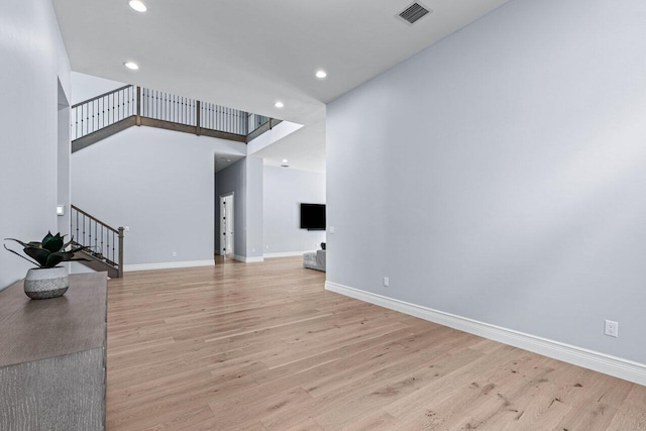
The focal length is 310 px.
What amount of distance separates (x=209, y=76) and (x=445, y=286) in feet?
13.4

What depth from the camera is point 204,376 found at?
2.17m

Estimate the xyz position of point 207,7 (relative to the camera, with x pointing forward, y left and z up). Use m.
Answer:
(2.90, 1.10, 1.98)

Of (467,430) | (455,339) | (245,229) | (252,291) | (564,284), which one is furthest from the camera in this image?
(245,229)

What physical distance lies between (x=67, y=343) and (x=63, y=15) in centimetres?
367

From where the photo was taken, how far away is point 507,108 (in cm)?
282

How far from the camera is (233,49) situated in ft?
11.9

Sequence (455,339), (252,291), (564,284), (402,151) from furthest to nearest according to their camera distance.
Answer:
1. (252,291)
2. (402,151)
3. (455,339)
4. (564,284)

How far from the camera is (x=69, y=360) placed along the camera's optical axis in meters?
0.85

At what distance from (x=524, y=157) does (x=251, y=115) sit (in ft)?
25.0

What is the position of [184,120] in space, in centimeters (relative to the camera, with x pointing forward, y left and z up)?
(847, 385, 263)

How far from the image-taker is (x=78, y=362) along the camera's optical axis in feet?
2.85

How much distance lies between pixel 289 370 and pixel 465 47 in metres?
3.48

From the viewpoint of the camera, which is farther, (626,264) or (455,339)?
(455,339)

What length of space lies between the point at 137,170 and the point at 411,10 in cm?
682

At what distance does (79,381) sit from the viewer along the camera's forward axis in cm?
87

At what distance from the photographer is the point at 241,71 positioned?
4117 mm

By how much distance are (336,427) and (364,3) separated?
3.37m

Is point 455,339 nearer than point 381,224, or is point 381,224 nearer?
point 455,339

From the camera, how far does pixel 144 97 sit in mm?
7883

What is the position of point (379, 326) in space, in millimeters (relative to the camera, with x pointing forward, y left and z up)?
(3260, -598, -1185)

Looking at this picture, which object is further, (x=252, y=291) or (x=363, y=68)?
(x=252, y=291)

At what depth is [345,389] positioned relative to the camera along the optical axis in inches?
79.6
